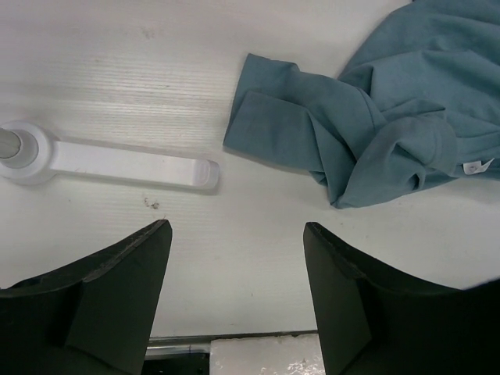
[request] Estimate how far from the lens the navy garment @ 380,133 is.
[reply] 10.7 inches.
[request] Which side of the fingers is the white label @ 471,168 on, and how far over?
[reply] 10.1 inches right.
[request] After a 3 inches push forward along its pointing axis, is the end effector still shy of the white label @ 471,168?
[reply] Yes.
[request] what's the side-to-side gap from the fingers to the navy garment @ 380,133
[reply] 4.9 inches right.
